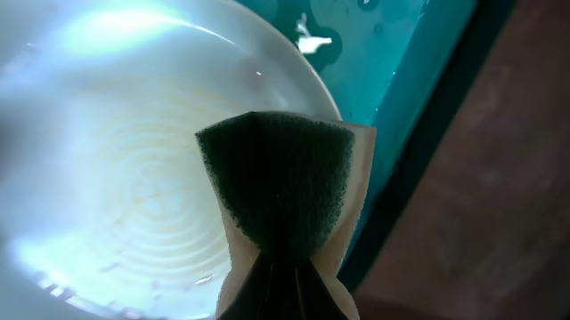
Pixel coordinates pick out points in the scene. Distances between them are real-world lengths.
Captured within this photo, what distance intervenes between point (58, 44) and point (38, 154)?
53 mm

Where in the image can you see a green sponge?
[278, 181]

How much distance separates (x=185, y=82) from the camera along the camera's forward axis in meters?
0.133

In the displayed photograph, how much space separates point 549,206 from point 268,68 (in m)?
0.185

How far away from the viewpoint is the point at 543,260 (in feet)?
0.609

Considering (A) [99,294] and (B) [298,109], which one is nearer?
(B) [298,109]

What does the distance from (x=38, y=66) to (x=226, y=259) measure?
5.04 inches

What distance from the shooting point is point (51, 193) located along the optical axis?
5.65 inches

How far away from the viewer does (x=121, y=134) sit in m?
0.138

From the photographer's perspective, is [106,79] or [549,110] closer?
[106,79]

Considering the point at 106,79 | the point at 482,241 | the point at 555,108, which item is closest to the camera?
the point at 106,79

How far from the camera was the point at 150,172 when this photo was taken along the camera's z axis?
0.473 ft

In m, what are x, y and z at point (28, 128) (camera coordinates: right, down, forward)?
(-0.118, -0.014, 0.134)

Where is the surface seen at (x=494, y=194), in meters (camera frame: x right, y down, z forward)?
(0.125, 0.021, 0.168)

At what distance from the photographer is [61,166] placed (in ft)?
0.460

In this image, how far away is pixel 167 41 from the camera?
0.127 metres

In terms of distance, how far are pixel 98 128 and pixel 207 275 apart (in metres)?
0.096

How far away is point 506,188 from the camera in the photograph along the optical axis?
0.548 ft
